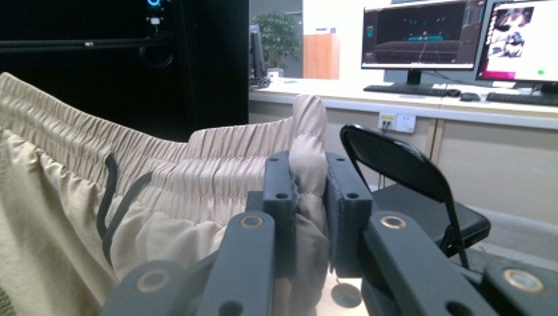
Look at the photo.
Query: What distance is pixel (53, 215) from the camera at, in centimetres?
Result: 22.0 centimetres
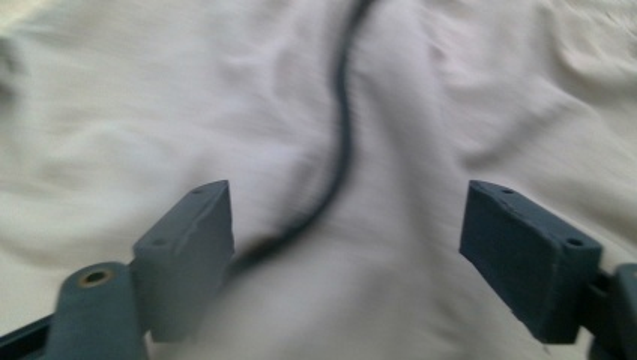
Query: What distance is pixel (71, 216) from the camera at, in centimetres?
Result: 16.7 centimetres
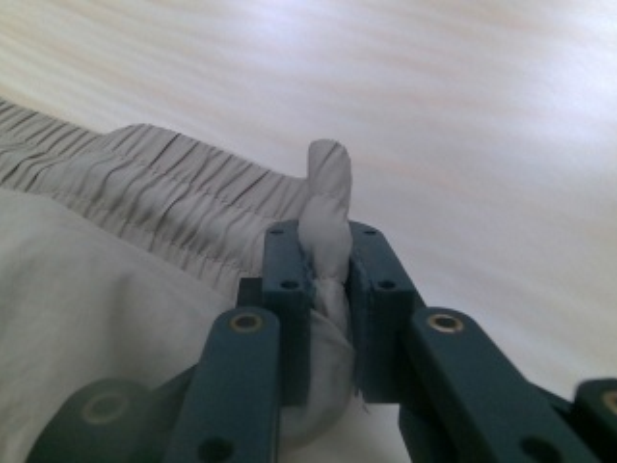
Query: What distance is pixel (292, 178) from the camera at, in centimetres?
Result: 12.5 centimetres
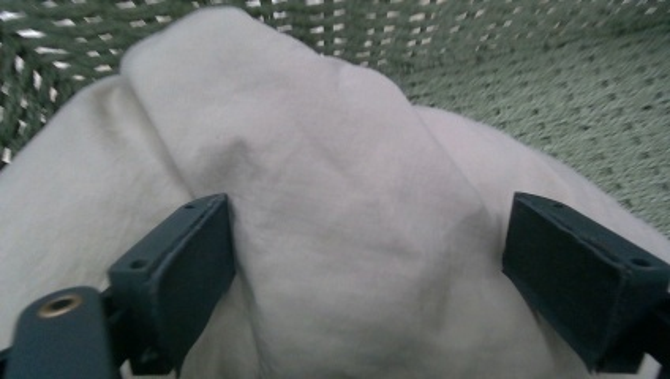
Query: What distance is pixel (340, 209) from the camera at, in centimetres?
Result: 9.2 centimetres
